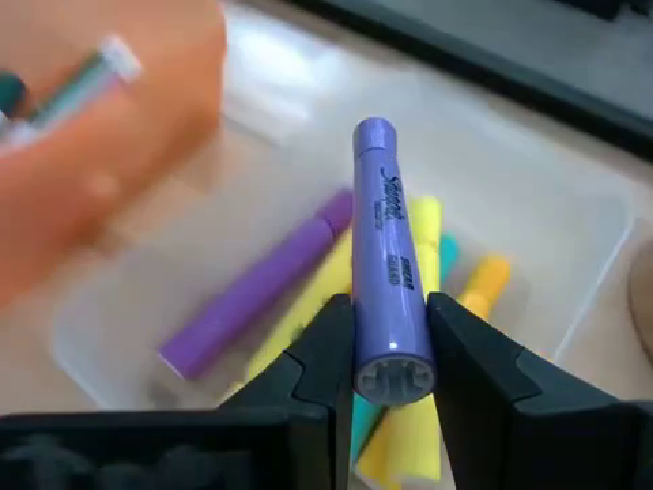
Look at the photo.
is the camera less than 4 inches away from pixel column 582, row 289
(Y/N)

N

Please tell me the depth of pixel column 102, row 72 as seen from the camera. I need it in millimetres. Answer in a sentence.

From the lens, pixel column 102, row 72 is about 260 millimetres away.

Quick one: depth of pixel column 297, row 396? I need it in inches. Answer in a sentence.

In this image, the depth of pixel column 297, row 396 is roughly 2.4 inches.

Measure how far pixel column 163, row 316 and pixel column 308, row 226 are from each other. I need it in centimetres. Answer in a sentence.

The real-world distance between pixel column 163, row 316 and pixel column 308, row 226 is approximately 7.7 centimetres.

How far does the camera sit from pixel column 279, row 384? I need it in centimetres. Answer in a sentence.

Pixel column 279, row 384 appears at a camera distance of 6.4 centimetres.

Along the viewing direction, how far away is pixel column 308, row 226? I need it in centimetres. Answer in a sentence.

The camera sees pixel column 308, row 226 at a depth of 21.6 centimetres.

